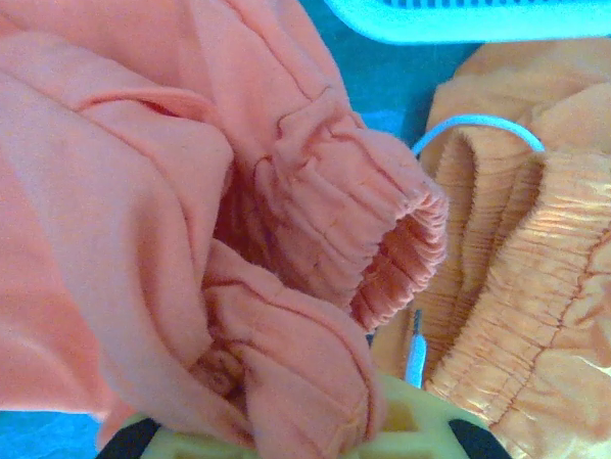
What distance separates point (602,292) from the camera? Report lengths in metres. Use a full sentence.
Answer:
In camera coordinates, point (602,292) has a depth of 0.19 metres.
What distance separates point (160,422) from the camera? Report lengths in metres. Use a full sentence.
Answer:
In camera coordinates, point (160,422) has a depth of 0.06 metres.
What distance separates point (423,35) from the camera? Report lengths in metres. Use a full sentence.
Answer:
In camera coordinates, point (423,35) has a depth of 0.16 metres.
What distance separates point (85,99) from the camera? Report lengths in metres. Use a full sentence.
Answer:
In camera coordinates, point (85,99) has a depth of 0.07 metres.
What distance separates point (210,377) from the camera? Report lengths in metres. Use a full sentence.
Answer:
In camera coordinates, point (210,377) has a depth of 0.07 metres.
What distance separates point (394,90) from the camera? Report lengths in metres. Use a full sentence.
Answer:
In camera coordinates, point (394,90) has a depth of 0.27 metres.
